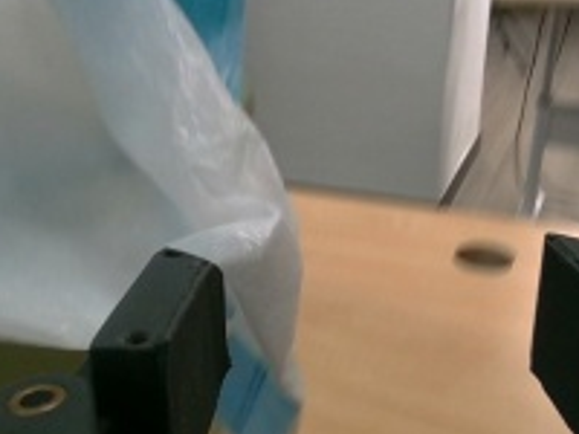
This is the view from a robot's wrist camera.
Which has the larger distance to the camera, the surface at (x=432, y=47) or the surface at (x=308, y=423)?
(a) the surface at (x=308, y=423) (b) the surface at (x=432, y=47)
b
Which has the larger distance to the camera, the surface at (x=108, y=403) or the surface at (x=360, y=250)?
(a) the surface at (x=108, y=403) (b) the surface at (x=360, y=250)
b
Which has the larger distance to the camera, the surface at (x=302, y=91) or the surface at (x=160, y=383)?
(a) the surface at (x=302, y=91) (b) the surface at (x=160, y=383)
a
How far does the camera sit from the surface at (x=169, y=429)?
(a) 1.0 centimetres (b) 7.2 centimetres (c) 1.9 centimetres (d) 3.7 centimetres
b
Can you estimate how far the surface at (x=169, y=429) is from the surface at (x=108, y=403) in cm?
0.8 centimetres.
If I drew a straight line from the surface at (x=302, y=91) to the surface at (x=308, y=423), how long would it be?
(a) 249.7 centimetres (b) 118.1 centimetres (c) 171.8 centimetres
c
